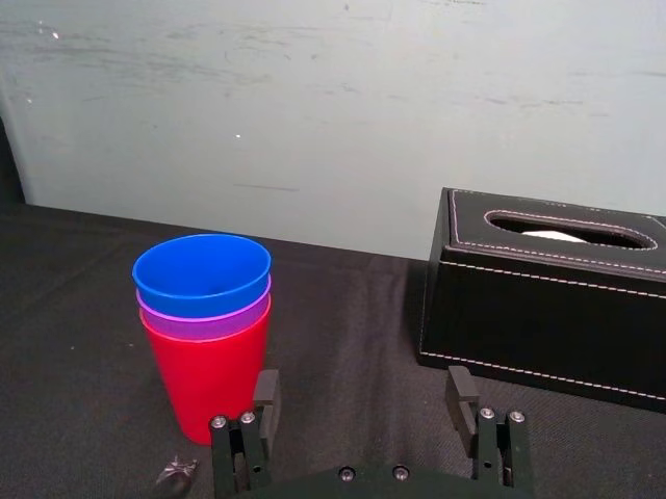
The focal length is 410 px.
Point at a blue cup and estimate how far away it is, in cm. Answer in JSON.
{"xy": [200, 276], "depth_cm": 22.7}
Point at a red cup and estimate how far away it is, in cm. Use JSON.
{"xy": [209, 374], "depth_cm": 18.7}
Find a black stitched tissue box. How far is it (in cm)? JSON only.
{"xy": [563, 314], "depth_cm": 25.2}
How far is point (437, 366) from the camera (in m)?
0.291
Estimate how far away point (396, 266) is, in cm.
42.4
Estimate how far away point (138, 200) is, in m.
0.798
